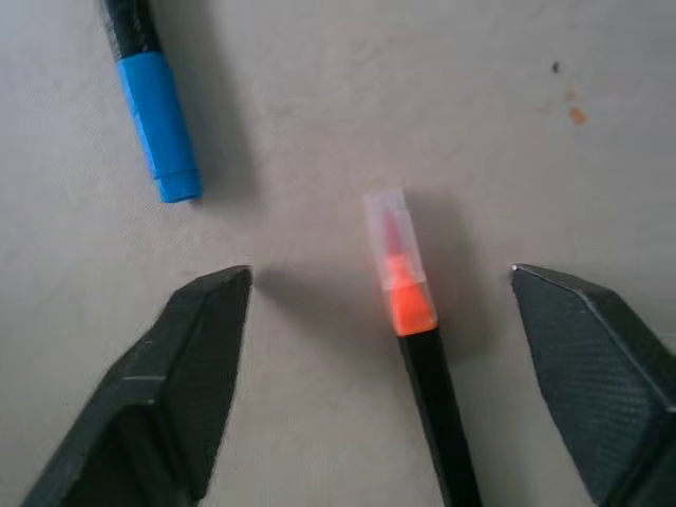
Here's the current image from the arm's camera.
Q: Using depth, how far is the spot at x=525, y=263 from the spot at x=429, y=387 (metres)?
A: ~0.038 metres.
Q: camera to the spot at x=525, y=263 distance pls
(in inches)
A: ~4.0 inches.
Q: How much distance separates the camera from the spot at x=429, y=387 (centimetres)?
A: ~9.8 centimetres.
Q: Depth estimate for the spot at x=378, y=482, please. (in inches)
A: ~4.2 inches.
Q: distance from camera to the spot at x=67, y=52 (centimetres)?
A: ~9.9 centimetres.
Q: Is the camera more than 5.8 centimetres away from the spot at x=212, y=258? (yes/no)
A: Yes.
